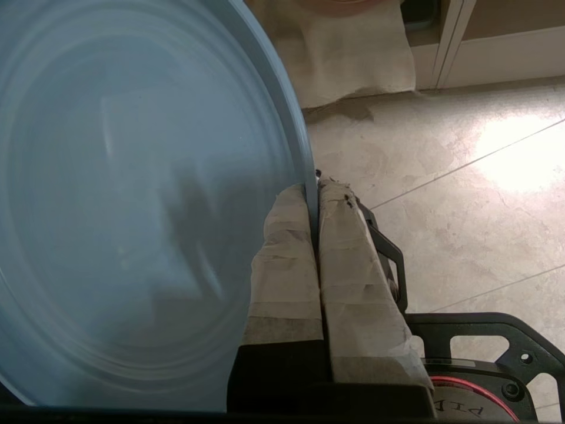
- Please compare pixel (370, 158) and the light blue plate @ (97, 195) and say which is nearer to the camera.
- The light blue plate @ (97, 195)
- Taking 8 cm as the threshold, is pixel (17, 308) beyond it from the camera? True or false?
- True
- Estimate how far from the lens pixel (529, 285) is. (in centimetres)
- 97 cm
